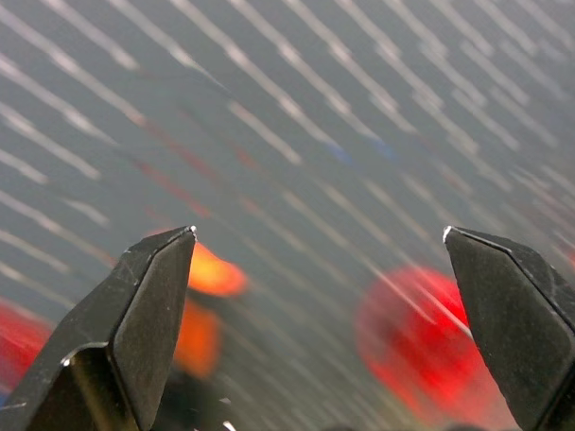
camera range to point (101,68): 0.169 m
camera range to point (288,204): 0.201 m
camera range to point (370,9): 0.178 m
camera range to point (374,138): 0.196 m
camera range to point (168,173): 0.189 m
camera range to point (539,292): 0.069 m
